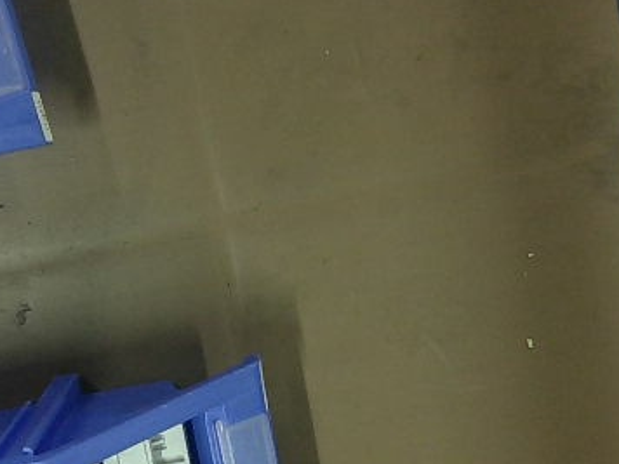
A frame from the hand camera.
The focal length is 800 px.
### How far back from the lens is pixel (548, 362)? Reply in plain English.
Around 0.473 m.

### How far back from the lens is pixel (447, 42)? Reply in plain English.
Around 0.445 m.

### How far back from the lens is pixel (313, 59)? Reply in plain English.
Around 0.438 m.

